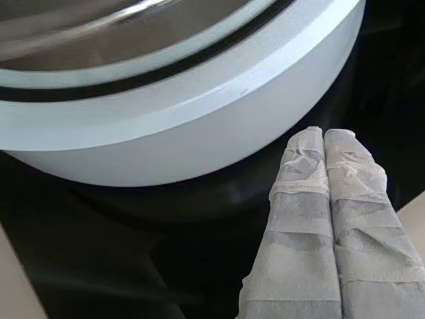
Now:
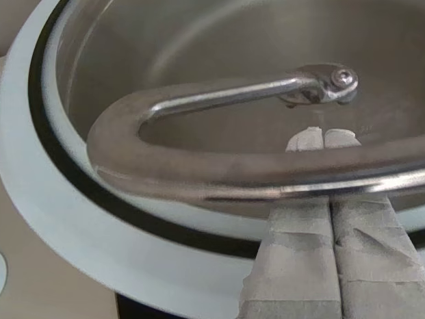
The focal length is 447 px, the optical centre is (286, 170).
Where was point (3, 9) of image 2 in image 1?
out of view
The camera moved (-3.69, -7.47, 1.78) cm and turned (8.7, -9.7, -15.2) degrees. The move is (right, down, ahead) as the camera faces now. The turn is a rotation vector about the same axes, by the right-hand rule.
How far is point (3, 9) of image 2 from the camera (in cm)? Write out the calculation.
Same point in image 1: out of view, so can't triangulate
Estimated depth ≈ 40.6 cm
